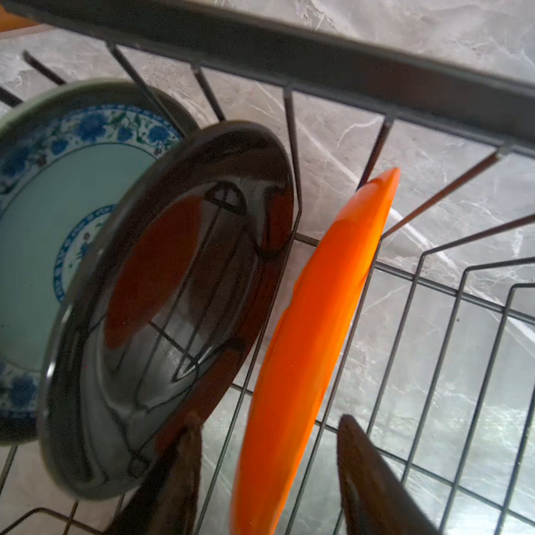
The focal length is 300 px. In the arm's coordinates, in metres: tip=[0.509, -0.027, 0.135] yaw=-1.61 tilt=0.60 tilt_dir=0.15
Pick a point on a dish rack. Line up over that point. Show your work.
Dish rack: at (487, 108)
Where the gripper would land: (267, 436)
Gap right in the picture ≈ 0.050 m
Gap up in the picture ≈ 0.075 m
Picture right, in the arm's axes = (cos(yaw), sin(yaw)) = (cos(-1.61), sin(-1.61)) = (-0.039, -0.999)
Picture up, in the arm's axes = (-sin(yaw), cos(yaw)) = (0.999, -0.039)
Move = gap right × picture right + gap up × picture up = 0.050 × (-0.039, -0.999) + 0.075 × (0.999, -0.039) = (0.073, -0.053) m
Target = tip + move = (0.509, -0.027) + (0.073, -0.053) = (0.582, -0.080) m
Distance to move = √(0.073² + (-0.053)²) = 0.090 m
Already lined up (within 0.02 m)? 0.090 ≥ 0.02, so no
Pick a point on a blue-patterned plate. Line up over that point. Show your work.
Blue-patterned plate: at (14, 212)
Where the gripper would land: (267, 436)
Gap right in the picture ≈ -0.088 m
Gap up in the picture ≈ 0.069 m
Picture right, in the arm's axes = (cos(yaw), sin(yaw)) = (cos(-1.61), sin(-1.61)) = (-0.039, -0.999)
Picture up, in the arm's axes = (-sin(yaw), cos(yaw)) = (0.999, -0.039)
Move = gap right × picture right + gap up × picture up = -0.088 × (-0.039, -0.999) + 0.069 × (0.999, -0.039) = (0.072, 0.085) m
Target = tip + move = (0.509, -0.027) + (0.072, 0.085) = (0.581, 0.058) m
Distance to move = √(0.072² + 0.085²) = 0.111 m
Already lined up (within 0.02 m)? 0.111 ≥ 0.02, so no
